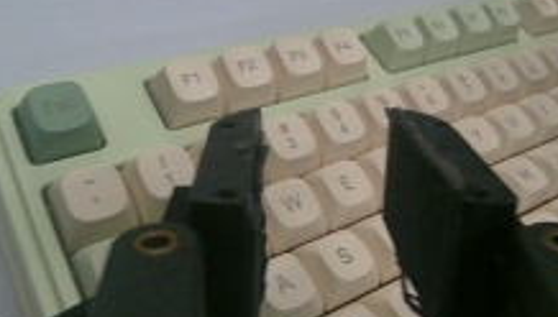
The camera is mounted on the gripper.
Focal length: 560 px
Of the keyboard near (441, 72) and the surface at (300, 193), is the latter farther from the camera? no
What's the z-distance of the surface at (83, 210) from the camera, in inches? The surface at (83, 210) sits about 5.0 inches away.
The surface at (405, 70) closer than the surface at (415, 6)? yes
